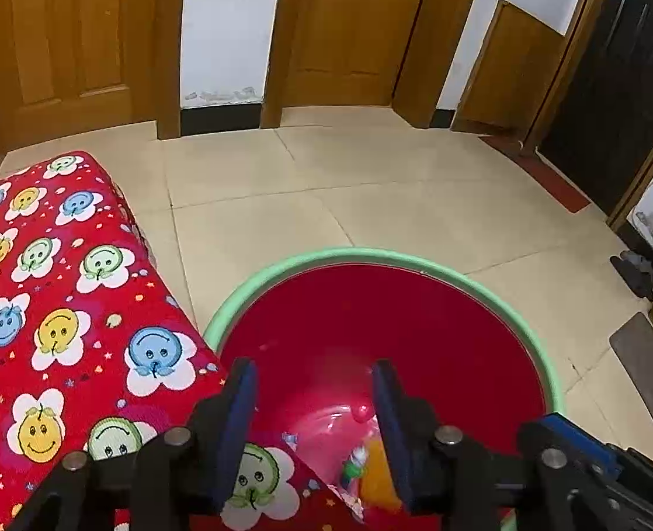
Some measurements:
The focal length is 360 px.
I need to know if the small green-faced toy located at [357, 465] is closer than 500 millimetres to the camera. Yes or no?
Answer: Yes
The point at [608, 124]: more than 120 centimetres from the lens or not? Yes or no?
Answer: Yes
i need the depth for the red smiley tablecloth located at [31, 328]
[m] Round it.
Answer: 0.15 metres
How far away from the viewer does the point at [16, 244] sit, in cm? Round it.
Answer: 18 centimetres
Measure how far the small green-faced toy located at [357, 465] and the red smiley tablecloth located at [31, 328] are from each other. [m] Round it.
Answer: 0.33 metres
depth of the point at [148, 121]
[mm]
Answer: 1402 millimetres
